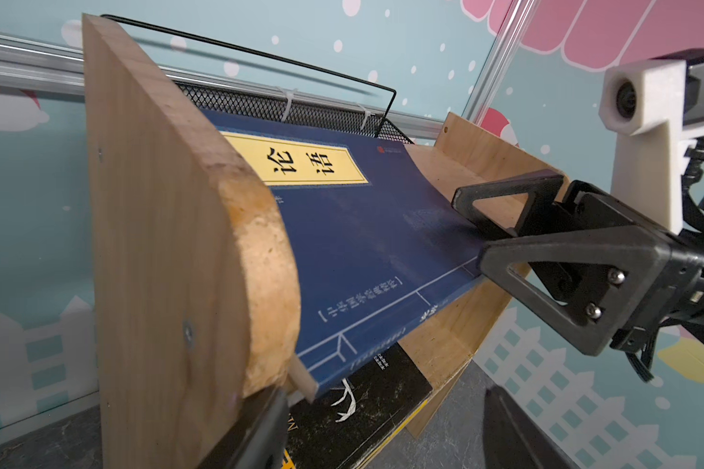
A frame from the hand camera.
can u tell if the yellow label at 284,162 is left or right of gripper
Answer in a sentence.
The lateral correction needed for the yellow label at 284,162 is to the left.
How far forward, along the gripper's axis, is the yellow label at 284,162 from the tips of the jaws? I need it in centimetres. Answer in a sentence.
The approach-axis offset between the TCP and the yellow label at 284,162 is 12.1 cm.
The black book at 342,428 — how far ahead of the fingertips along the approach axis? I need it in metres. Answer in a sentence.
Measured along the approach axis, the fingertips are short of the black book at 342,428 by 0.101 m.
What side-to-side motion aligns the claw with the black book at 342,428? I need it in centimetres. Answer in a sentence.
In the left-right direction, the black book at 342,428 is displaced from the claw by 3.0 cm left.
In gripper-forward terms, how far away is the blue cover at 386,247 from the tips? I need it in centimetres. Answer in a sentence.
Moving straight along its axis, the tool tip reaches the level of the blue cover at 386,247 after 8.5 cm.
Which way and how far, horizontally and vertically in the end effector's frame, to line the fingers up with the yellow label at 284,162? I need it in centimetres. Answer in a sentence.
To line the gripper up with the yellow label at 284,162 in its own frame, it should move 5.4 cm left and 3.4 cm up.
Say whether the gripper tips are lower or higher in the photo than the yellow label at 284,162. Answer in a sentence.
The gripper tips are lower in the photo.
